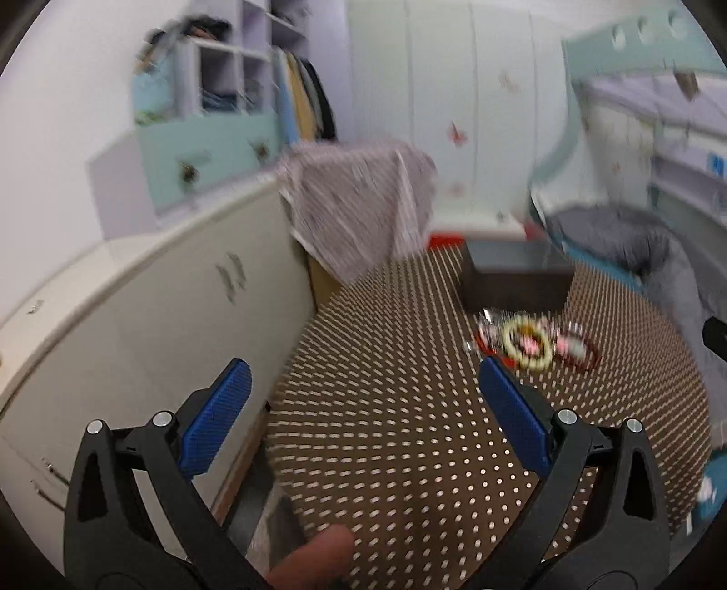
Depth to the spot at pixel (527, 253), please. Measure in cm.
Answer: 31 centimeters
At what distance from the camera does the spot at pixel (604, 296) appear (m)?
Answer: 0.32 meters
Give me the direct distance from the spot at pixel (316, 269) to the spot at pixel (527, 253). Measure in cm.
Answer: 104 centimeters
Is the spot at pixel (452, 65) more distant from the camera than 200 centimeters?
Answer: No
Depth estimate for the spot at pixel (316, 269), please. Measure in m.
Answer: 1.26 meters
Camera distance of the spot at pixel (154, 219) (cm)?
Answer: 56 centimeters
